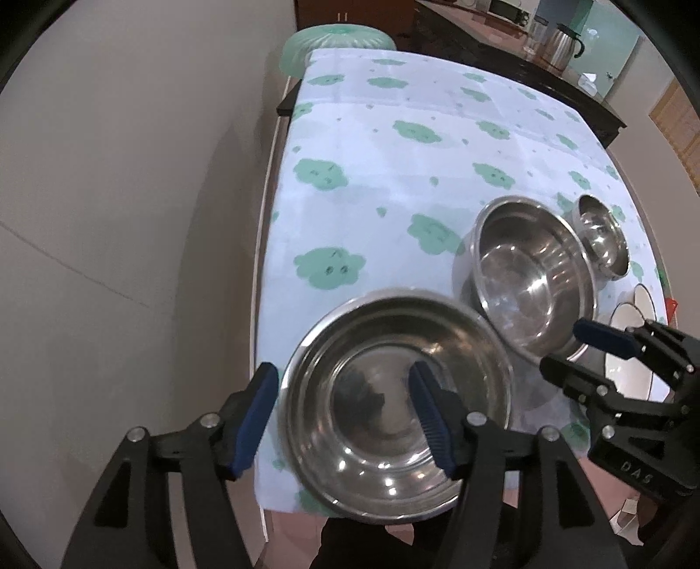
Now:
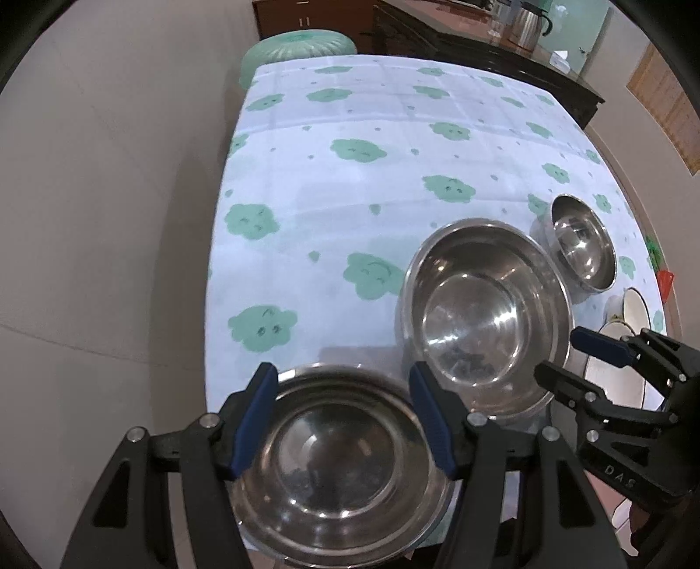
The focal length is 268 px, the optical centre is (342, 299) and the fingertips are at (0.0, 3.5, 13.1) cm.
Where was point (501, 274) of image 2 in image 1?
[537, 250]
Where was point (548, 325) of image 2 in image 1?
[575, 297]
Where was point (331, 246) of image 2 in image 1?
[396, 205]
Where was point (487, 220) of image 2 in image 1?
[531, 200]
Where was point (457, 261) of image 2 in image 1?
[503, 233]
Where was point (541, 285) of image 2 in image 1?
[571, 262]
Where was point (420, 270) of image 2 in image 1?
[481, 231]
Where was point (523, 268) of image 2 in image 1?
[556, 246]
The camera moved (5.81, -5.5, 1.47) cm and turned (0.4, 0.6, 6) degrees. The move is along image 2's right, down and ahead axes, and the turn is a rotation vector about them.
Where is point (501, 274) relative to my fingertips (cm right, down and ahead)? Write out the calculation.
Match in image 1: (537, 250)
Lens distortion: too large to triangulate
Depth ≈ 24.2 cm
Right of the camera ≈ 16.5 cm
Down from the camera ≈ -2.6 cm
Offset = (right, down, depth) − fingertips = (16.5, -2.6, 24.2) − (0.0, 3.5, 13.1) = (16.5, -6.1, 11.1) cm
Would closing now pinch that exact spot? no
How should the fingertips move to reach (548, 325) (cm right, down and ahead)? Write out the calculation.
Match in image 1: (575, 297)
Lens distortion: too large to triangulate
Depth ≈ 20.6 cm
Right of the camera ≈ 20.4 cm
Down from the camera ≈ 2.6 cm
Offset = (right, down, depth) − fingertips = (20.4, 2.6, 20.6) − (0.0, 3.5, 13.1) = (20.4, -0.9, 7.5) cm
Would closing now pinch that exact spot? no
